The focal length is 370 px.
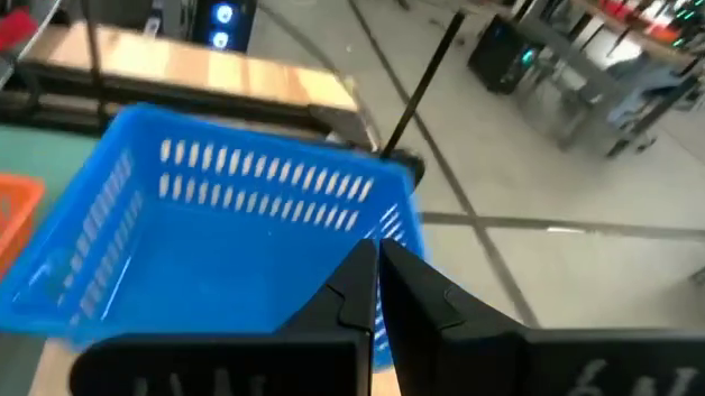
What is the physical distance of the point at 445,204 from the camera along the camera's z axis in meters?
1.526

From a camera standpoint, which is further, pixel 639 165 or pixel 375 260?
pixel 639 165

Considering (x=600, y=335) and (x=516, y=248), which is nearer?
(x=600, y=335)

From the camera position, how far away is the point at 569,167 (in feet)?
7.150

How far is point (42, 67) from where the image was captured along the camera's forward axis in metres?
0.270

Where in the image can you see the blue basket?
(235,233)

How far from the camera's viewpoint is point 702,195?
2585 millimetres

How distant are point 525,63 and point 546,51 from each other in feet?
1.137

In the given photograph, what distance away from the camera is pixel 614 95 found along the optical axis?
7.663 ft

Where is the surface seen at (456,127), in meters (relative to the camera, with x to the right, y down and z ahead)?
(0.577, -0.393, 2.038)

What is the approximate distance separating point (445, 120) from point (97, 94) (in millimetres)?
1937

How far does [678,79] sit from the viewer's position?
2.208m

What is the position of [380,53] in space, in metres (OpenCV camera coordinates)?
(0.188, -0.993, 2.511)

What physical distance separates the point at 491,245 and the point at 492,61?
6.197 ft

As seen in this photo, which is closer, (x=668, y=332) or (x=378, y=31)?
(x=668, y=332)

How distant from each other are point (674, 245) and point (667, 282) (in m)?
0.390

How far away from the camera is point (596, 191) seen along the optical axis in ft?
6.857

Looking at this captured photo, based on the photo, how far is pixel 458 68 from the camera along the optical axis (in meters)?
2.682
